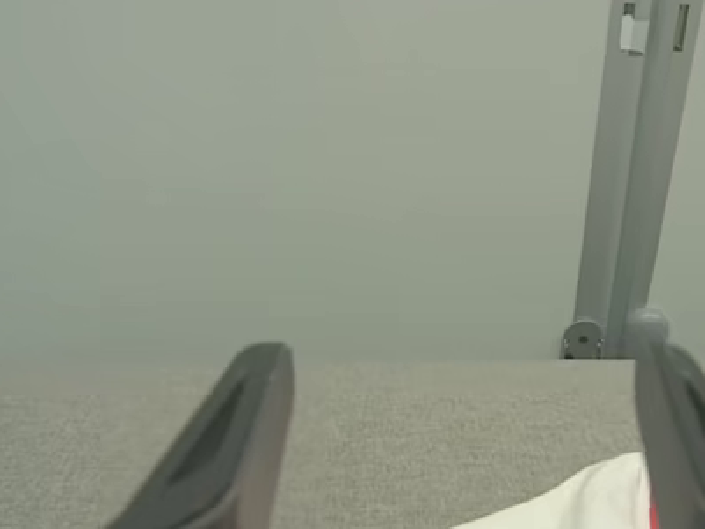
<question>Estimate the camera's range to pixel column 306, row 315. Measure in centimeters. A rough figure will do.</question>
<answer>Roughly 73cm from the viewpoint.</answer>
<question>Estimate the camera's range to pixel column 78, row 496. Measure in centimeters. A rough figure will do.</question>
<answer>Roughly 33cm from the viewpoint.</answer>
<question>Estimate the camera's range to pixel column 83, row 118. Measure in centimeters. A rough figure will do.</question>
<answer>Roughly 67cm from the viewpoint.</answer>
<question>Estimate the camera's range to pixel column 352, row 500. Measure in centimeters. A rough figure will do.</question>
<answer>Roughly 32cm from the viewpoint.</answer>
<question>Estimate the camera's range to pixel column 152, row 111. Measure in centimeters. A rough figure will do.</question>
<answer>Roughly 67cm from the viewpoint.</answer>
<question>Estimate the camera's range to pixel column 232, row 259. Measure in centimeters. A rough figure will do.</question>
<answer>Roughly 72cm from the viewpoint.</answer>
